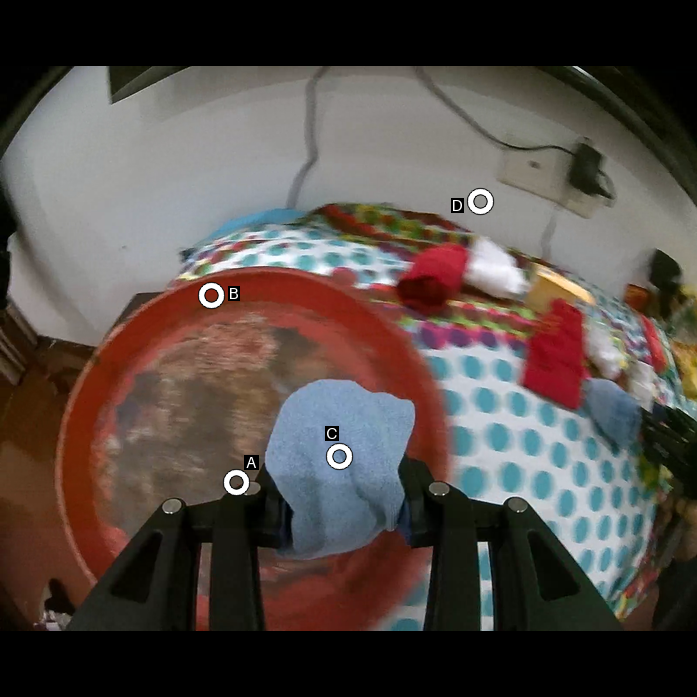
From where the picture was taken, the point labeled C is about 3.2 inches away.
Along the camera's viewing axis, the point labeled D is 11.2 inches out.
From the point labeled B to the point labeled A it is 7.3 inches.
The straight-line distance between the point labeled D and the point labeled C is 14.9 inches.
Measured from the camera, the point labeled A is 6.4 inches away.
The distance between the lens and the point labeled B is 9.7 inches.
